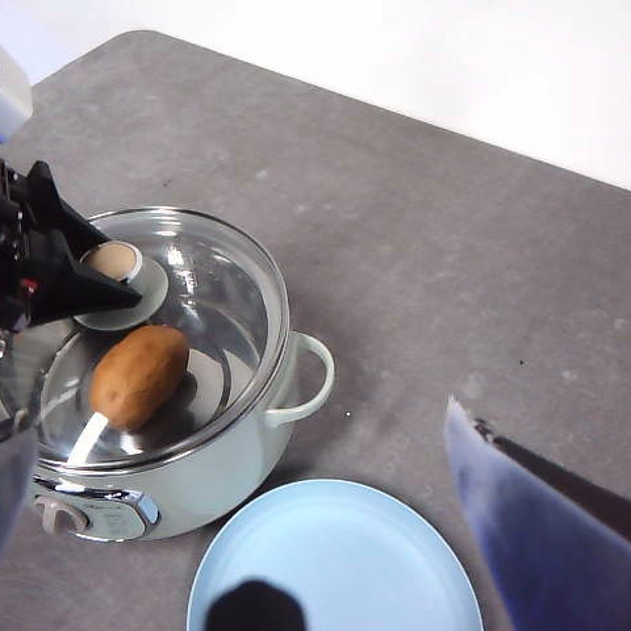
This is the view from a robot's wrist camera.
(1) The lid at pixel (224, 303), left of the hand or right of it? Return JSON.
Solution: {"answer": "left"}
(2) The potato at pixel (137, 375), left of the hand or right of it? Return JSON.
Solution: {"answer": "left"}
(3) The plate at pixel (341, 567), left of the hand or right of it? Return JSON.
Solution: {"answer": "right"}
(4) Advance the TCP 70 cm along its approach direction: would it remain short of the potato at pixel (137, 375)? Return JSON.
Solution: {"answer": false}
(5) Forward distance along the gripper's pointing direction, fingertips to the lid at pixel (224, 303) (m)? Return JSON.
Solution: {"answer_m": 0.364}
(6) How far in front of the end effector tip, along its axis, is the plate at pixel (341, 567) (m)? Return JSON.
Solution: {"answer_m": 0.232}
